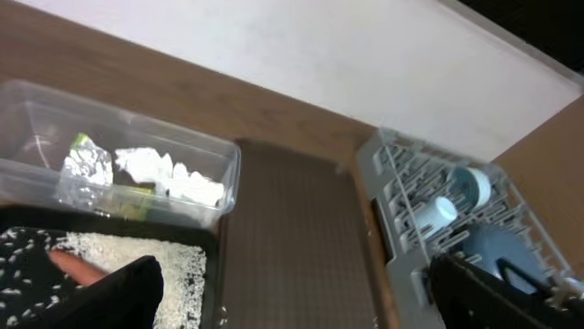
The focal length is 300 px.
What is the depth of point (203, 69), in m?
0.735
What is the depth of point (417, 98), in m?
0.856
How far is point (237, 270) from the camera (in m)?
0.458
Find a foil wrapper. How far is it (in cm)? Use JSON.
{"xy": [88, 185], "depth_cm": 35.3}
